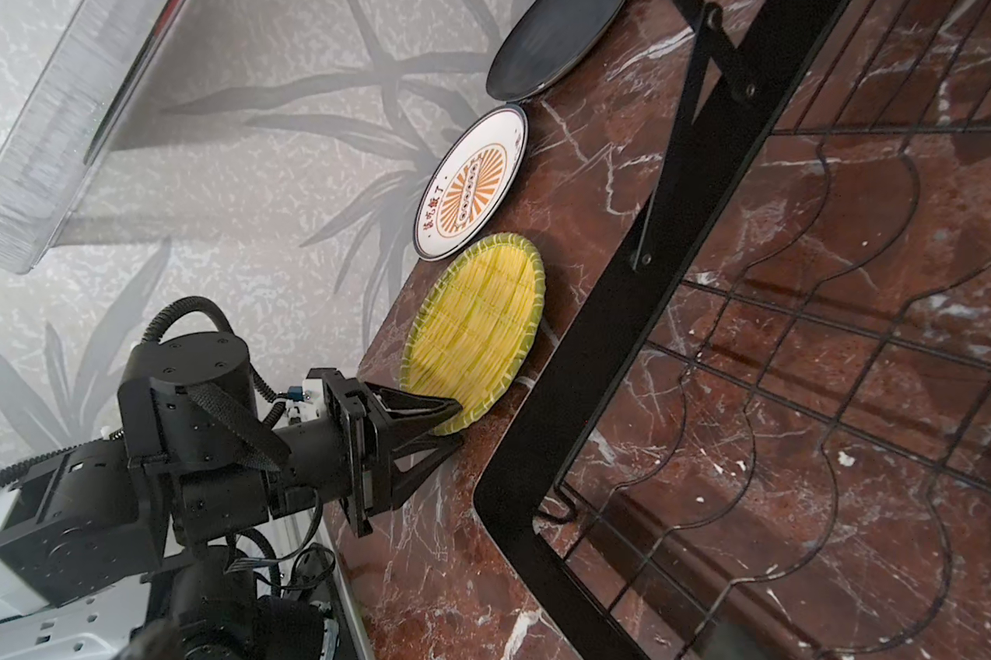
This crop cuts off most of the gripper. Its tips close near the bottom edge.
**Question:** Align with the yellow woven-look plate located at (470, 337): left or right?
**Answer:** Right, that's it.

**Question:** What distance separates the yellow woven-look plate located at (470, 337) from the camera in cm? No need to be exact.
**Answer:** The camera is 47 cm from the yellow woven-look plate located at (470, 337).

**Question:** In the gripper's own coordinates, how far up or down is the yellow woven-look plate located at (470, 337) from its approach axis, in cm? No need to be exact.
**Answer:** In the end effector's frame, the vertical correction needed to align with the yellow woven-look plate located at (470, 337) is 12 cm down.

